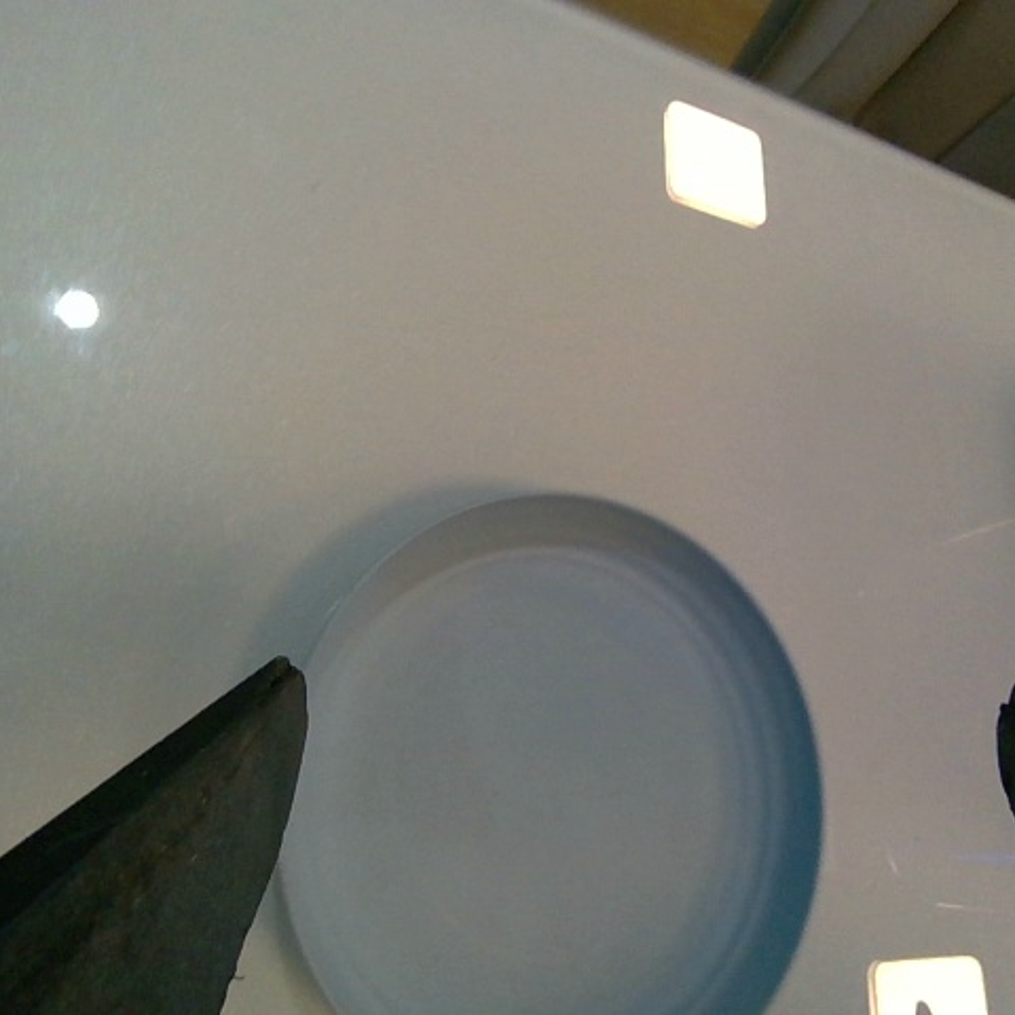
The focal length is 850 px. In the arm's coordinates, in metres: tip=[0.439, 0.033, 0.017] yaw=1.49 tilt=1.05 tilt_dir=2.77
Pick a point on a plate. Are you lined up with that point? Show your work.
Plate: at (557, 813)
Where the gripper would land if lowered straight down: (310, 829)
Offset right in the image ≈ 0.082 m
Offset up in the image ≈ 0.011 m
Image right, in the arm's axes = (cos(yaw), sin(yaw)) = (cos(1.49), sin(1.49)) = (0.081, 0.997)
Image up, in the arm's axes = (-sin(yaw), cos(yaw)) = (-0.997, 0.081)
Move = offset right * image right + offset up * image up = 0.082 * (0.081, 0.997) + 0.011 * (-0.997, 0.081) = (-0.004, 0.083) m
New position = tip + move = (0.439, 0.033) + (-0.004, 0.083) = (0.435, 0.116) m
Length of the move = sqrt((-0.004)^2 + 0.083^2) = 0.083 m
Lined up (within 0.02 m)? 0.083 >= 0.02, so no
